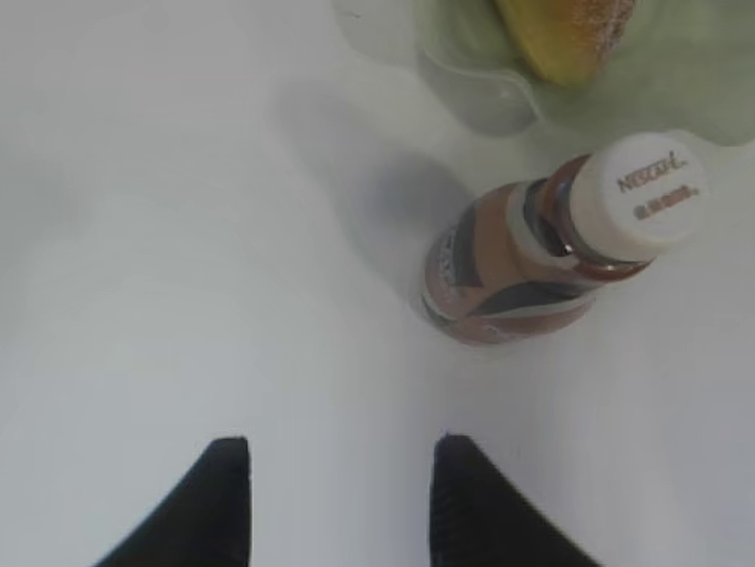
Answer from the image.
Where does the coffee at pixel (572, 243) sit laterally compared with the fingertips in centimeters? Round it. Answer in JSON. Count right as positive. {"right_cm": 7}
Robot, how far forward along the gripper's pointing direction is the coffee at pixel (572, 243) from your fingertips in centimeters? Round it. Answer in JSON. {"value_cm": 11}
